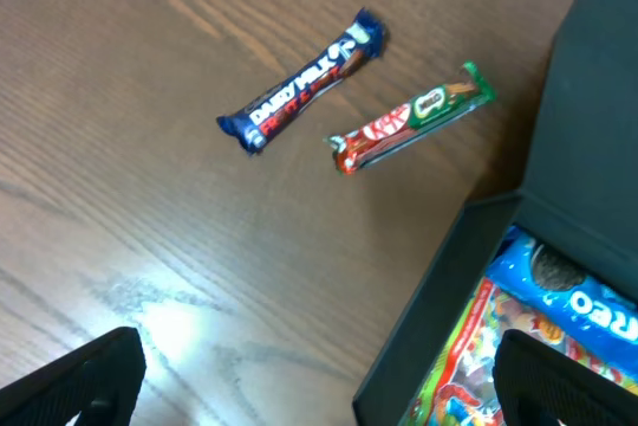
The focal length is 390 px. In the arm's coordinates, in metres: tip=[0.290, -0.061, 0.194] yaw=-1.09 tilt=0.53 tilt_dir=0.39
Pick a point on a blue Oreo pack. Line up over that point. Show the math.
Blue Oreo pack: pixel (626, 337)
Where the gripper would land: (299, 276)
Offset right in the image ≈ 0.224 m
Offset up in the image ≈ -0.037 m
Image right, in the arm's axes = (cos(yaw), sin(yaw)) = (cos(-1.09), sin(-1.09)) = (0.462, -0.887)
Image up, in the arm's axes = (-sin(yaw), cos(yaw)) = (0.887, 0.462)
Move = offset right × image right + offset up × image up = 0.224 × (0.462, -0.887) + (-0.037) × (0.887, 0.462) = (0.071, -0.216) m
Goal = tip + move = (0.290, -0.061) + (0.071, -0.216) = (0.361, -0.277) m
Length of the move = √(0.071² + (-0.216)²) = 0.227 m
Already lined up (within 0.02 m)? 0.227 ≥ 0.02, so no
